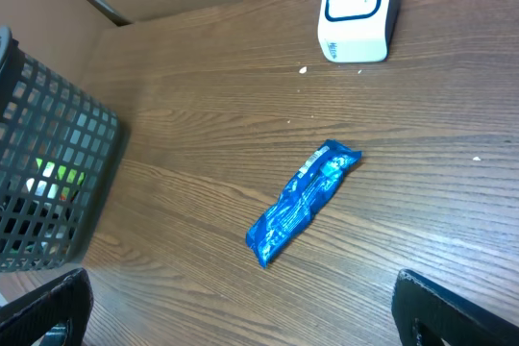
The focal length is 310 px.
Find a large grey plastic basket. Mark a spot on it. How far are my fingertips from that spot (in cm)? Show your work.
Where the fingertips would meet: pixel (239, 286), depth: about 9.5 cm
Large grey plastic basket: pixel (28, 135), depth: about 53.0 cm
Ahead = object depth - fingertip depth = 53.0 - 9.5 = 43.5 cm
Right of the fingertips: about -36.4 cm
Down from the fingertips: about -9.7 cm
Total distance = sqrt(ahead^2 + right^2 + down^2) = sqrt(43.5^2 + (-36.4)^2 + (-9.7)^2) = 57.5 cm
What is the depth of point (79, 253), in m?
0.656
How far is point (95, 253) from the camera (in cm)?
64.8
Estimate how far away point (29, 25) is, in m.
0.858
